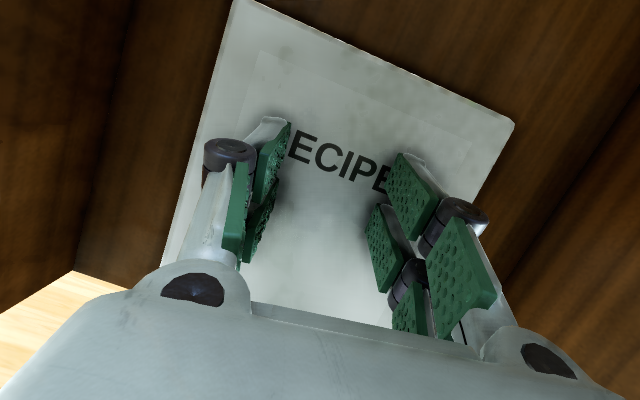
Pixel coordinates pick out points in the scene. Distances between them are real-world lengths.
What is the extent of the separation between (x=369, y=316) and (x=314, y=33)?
0.165 metres

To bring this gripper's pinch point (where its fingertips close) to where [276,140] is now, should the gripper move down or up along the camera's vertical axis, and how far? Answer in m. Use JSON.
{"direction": "up", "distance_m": 0.021}

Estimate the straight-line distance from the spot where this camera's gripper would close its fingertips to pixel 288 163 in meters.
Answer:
0.034

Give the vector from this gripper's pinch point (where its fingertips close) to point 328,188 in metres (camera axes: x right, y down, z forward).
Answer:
(-0.001, -0.005, 0.022)

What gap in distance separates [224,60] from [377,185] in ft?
0.330

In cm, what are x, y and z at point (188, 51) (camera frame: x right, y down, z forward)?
(-7.2, -8.1, 14.9)

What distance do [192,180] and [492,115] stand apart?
0.165 m

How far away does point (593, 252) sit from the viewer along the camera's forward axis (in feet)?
0.491

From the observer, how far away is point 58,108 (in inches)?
4.90

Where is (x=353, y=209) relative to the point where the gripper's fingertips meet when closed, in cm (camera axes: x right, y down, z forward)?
(1.4, 0.7, 2.6)

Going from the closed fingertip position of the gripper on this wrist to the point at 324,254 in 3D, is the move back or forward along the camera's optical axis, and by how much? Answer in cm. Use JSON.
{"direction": "forward", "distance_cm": 3.3}

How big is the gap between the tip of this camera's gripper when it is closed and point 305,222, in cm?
3.3

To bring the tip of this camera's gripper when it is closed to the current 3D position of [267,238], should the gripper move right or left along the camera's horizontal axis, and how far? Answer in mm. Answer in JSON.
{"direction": "left", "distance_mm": 36}

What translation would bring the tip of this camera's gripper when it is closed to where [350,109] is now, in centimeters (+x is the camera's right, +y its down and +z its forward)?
(1.0, -4.5, 1.1)

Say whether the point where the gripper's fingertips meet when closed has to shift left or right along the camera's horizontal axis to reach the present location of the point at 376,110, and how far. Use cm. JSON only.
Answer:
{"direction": "right", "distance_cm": 2.4}

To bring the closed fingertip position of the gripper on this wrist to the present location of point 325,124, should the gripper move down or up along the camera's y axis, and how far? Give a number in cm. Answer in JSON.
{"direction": "up", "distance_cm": 3.8}

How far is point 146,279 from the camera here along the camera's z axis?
0.124 feet

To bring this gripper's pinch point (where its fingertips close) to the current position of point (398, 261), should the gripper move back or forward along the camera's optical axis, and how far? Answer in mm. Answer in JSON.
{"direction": "back", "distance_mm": 19}

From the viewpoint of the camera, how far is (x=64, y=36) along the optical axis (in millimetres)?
114

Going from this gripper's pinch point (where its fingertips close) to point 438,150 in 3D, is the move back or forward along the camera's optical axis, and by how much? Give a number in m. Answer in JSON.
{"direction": "forward", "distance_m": 0.018}
